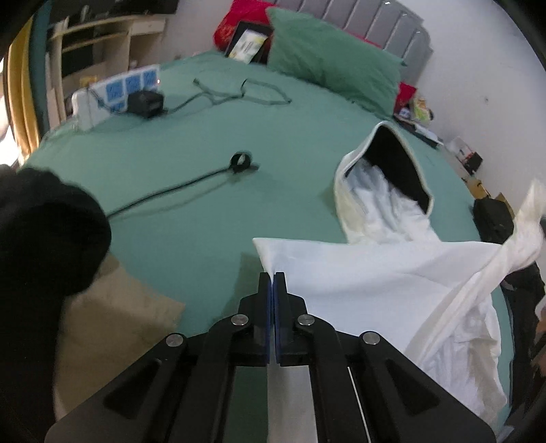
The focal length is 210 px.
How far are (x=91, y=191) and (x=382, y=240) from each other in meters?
0.337

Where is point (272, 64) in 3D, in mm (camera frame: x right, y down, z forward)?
(11, -716, 753)

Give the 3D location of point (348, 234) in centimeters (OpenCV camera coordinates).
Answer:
(8.9, 1.3, 22.8)

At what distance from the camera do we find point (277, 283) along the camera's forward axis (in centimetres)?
11.0

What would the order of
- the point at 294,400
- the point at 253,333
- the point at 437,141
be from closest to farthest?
1. the point at 253,333
2. the point at 294,400
3. the point at 437,141

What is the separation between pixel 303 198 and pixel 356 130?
1.272 ft

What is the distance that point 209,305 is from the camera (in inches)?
5.75

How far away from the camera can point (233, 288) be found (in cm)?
16.0

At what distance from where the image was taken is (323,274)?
17.0 cm

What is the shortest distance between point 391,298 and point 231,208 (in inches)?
7.54

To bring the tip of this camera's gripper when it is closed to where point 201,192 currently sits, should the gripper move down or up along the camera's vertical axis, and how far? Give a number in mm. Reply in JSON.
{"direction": "up", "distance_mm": 67}

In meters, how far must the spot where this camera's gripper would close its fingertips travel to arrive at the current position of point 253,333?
0.057

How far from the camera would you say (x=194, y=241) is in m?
0.175

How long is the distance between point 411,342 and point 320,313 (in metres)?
0.120

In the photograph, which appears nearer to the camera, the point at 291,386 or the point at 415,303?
the point at 291,386

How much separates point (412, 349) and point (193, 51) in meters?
1.855

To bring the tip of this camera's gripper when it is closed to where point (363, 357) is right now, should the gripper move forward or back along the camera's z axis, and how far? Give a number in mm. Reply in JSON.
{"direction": "back", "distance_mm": 73}

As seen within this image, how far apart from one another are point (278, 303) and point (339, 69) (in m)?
0.965

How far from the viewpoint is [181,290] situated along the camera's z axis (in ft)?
0.479

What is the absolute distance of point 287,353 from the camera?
0.064 m

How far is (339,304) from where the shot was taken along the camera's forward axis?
16.7 centimetres

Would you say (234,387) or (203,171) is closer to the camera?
(234,387)

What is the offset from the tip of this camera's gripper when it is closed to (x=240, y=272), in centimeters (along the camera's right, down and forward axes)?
(-2.4, 0.6, 4.0)

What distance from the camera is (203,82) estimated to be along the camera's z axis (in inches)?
17.19

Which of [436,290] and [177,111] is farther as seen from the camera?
[177,111]

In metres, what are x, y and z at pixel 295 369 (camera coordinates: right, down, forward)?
(0.019, 0.106, 0.126)

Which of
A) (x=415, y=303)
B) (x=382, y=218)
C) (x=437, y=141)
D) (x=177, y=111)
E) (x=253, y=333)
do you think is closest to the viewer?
(x=253, y=333)
